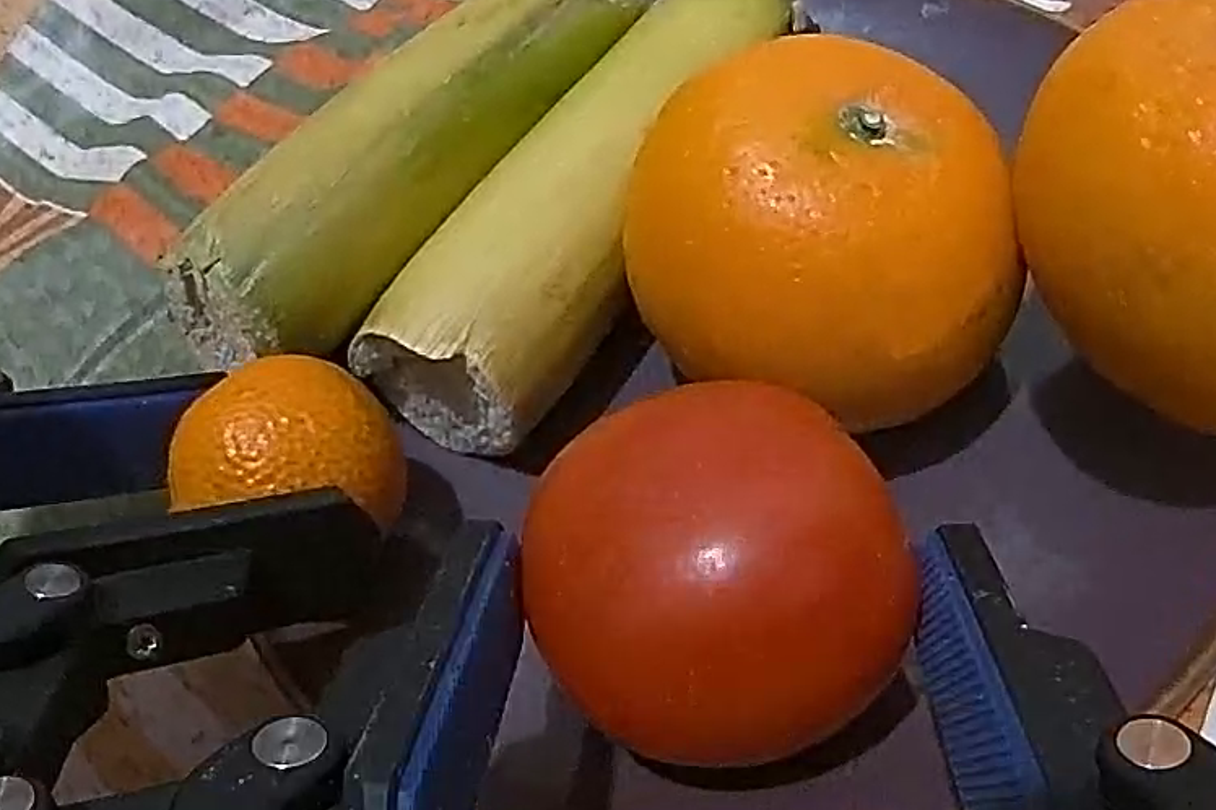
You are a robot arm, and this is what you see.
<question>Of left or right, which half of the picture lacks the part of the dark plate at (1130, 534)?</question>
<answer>left</answer>
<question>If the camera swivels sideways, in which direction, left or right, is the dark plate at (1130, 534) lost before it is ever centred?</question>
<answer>left</answer>
